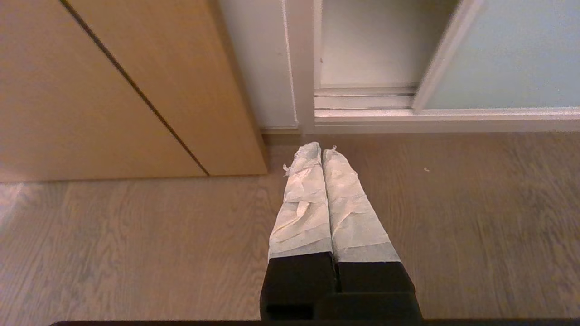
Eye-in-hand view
Between the spot at x=185, y=218 and the spot at x=37, y=80, the one that lies farther from the camera is the spot at x=185, y=218.
Along the camera's viewing axis, the wood-grain floor located at x=476, y=217 is 0.700 meters out.
Measured in 3D, the distance from the wood-grain floor located at x=476, y=217 to the spot at x=521, y=216 is 0.106 meters.
